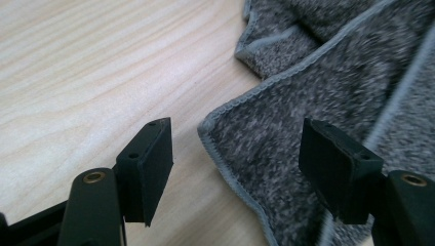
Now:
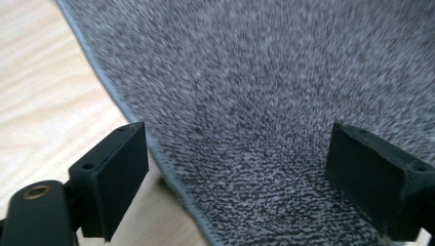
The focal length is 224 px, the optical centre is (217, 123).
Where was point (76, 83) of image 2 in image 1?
[26, 125]
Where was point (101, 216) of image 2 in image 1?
on the gripper
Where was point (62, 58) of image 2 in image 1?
[5, 94]
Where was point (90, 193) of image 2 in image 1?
on the gripper
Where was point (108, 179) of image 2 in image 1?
on the gripper
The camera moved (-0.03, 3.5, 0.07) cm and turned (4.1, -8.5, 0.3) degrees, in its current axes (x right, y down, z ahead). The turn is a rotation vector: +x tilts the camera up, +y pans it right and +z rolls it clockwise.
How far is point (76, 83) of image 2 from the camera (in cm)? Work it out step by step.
Match in image 1: (26, 125)
Lens distortion: small
Corrected for the turn = (26, 125) rotated by (-4.1, 8.5, -0.3) degrees = (77, 141)
Disparity in y = 141 - 83 = 58 px
Pixels from centre = 141 - 123 = 18 px
Depth = (focal length · move down - pixels from centre · move ahead) / disparity = (224 · 3.5 - 18 · 0.07) / 58 = (784 - 1.26) / 58 = 782.74 / 58 = 13.5 cm
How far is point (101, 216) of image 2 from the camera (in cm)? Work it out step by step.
Match in image 1: it moves with the camera, so can't triangulate
Depth ≈ 6.2 cm
